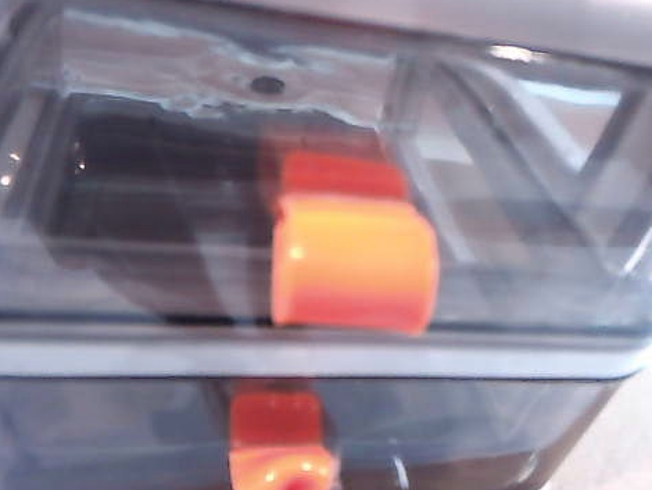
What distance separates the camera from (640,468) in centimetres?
27.0

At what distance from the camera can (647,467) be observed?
272mm

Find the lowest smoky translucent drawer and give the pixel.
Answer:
(96,446)

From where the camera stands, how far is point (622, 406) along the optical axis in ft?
0.985

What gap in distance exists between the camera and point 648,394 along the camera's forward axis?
31.0cm
